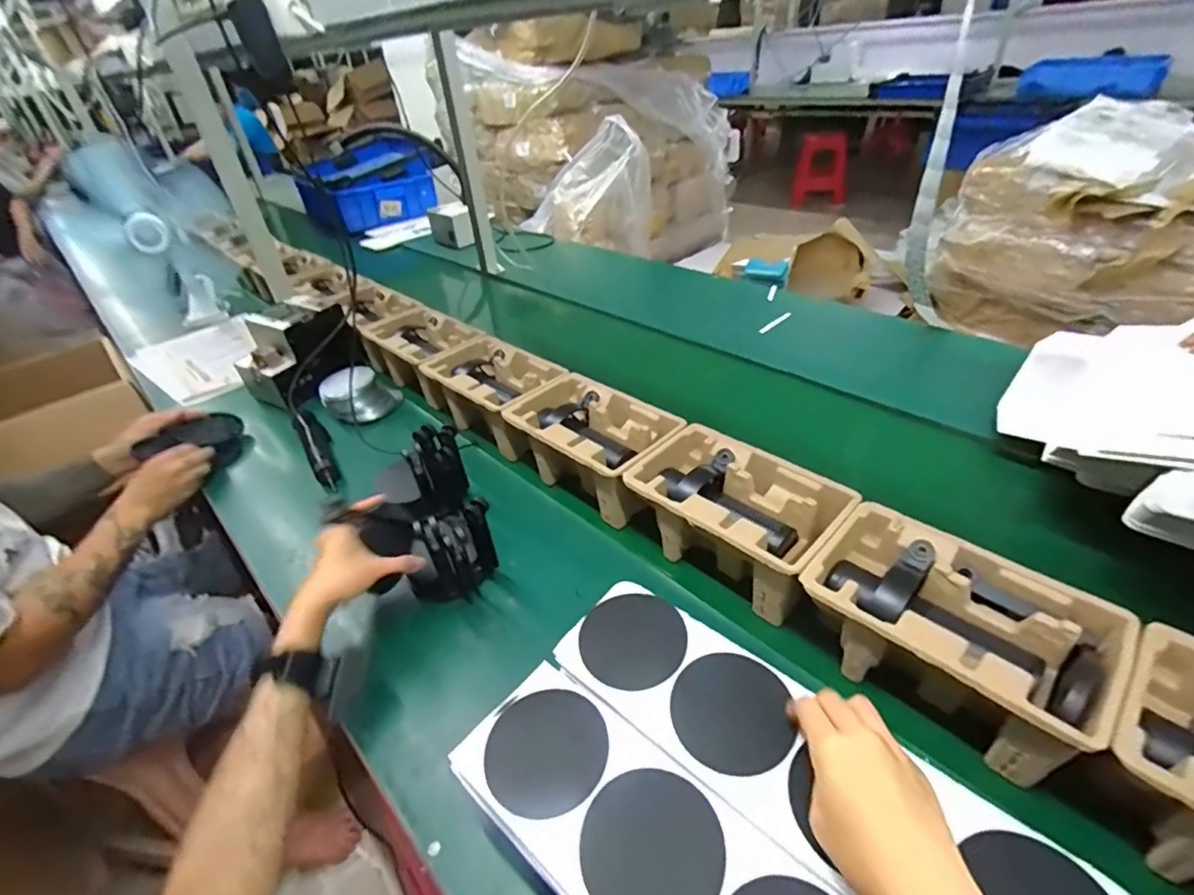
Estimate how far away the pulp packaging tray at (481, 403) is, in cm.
92.9
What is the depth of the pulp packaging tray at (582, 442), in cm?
78.7
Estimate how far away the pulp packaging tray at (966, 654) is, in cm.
50.4
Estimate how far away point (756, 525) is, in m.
0.597
